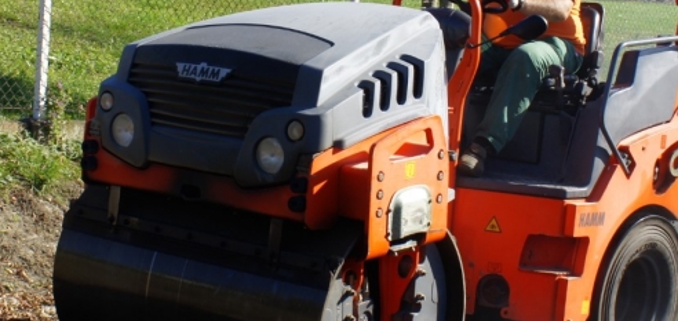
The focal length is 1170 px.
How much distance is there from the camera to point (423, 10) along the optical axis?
4.75 m

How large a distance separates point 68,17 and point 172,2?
1519mm

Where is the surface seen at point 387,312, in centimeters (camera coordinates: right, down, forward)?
(18, 55, 427)

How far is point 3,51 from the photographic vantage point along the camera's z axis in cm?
896

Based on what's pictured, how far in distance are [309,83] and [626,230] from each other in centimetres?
210

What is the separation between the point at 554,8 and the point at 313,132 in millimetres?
1796

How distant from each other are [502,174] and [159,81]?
173cm

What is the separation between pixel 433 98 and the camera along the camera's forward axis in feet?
14.4

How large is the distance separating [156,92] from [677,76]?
2842 millimetres

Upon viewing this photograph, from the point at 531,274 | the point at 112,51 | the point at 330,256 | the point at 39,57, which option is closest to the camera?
the point at 330,256

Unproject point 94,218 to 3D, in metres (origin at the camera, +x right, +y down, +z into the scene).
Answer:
(-0.89, 0.21, 4.27)

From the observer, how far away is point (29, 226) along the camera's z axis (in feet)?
21.6

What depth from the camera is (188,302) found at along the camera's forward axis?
13.1 ft

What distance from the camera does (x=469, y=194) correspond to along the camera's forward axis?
4.86m

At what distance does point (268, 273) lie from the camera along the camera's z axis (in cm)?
391

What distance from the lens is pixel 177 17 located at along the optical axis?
11.6 meters

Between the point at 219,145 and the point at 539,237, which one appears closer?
the point at 219,145

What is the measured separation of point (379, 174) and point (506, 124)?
4.27 ft

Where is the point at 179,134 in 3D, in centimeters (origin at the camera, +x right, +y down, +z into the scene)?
(-56, -9, 409)

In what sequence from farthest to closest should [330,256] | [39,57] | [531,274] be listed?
1. [39,57]
2. [531,274]
3. [330,256]

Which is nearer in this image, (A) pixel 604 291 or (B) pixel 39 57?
(A) pixel 604 291

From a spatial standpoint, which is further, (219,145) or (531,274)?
(531,274)

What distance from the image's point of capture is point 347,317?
13.2 ft
